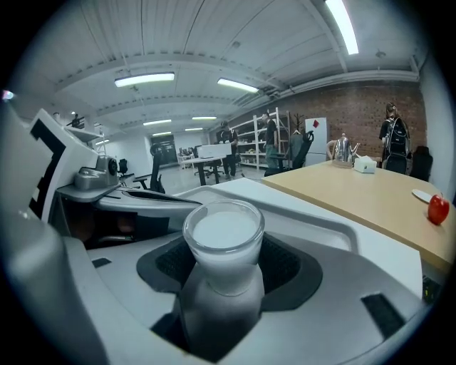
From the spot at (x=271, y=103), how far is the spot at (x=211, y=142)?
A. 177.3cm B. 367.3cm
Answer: B. 367.3cm
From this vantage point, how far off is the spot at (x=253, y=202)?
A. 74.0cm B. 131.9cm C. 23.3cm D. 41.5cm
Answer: C. 23.3cm
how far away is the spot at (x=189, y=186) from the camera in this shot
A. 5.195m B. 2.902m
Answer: B. 2.902m
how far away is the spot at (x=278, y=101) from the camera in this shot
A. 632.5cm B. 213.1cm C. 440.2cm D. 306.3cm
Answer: D. 306.3cm
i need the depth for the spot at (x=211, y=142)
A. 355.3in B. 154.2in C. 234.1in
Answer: C. 234.1in
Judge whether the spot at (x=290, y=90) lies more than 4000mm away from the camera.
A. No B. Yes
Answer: A. No
